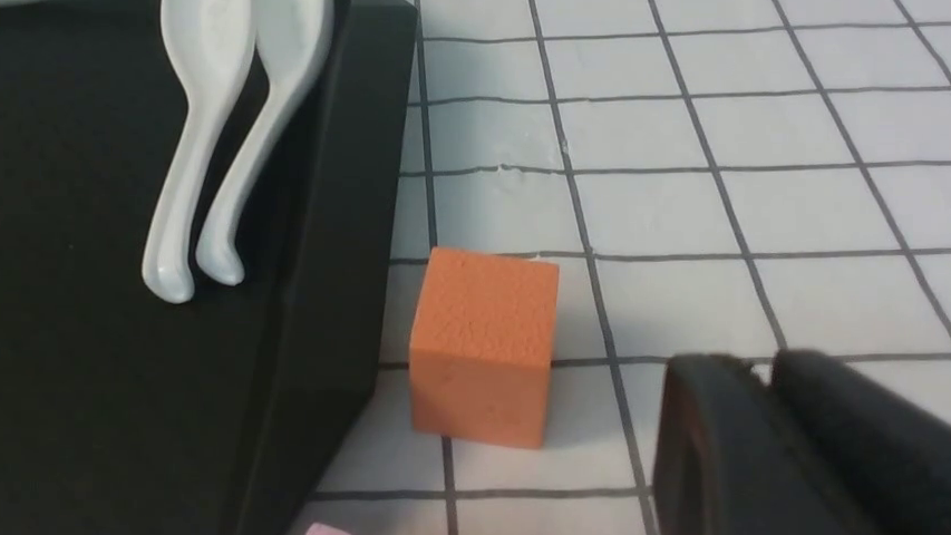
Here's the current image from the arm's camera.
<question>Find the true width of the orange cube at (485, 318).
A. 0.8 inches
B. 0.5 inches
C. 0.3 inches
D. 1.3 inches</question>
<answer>D</answer>
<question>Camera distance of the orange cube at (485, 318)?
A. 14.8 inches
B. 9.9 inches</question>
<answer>B</answer>
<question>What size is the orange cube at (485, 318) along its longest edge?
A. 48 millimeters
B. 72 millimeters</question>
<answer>A</answer>
